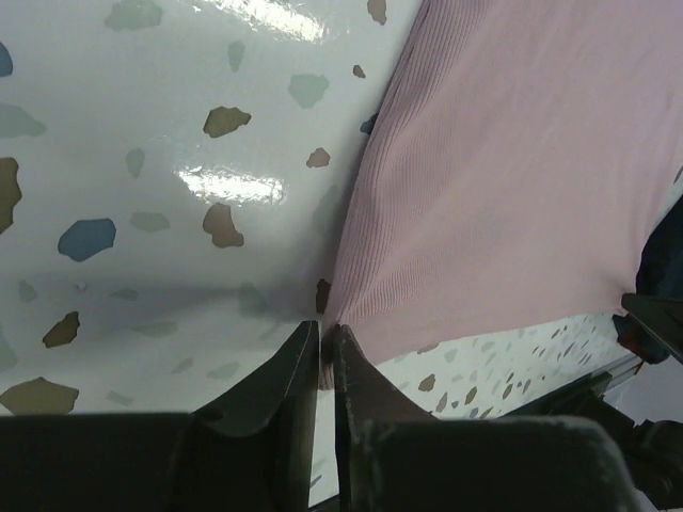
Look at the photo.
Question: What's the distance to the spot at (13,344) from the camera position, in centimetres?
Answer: 12.0 cm

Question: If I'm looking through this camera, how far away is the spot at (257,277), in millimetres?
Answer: 162 mm

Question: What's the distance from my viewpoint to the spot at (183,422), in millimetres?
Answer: 33 mm

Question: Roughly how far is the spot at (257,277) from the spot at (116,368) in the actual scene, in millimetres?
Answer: 58 mm

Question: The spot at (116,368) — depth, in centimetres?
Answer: 14.4 cm

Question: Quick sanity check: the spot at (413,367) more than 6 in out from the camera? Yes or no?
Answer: yes

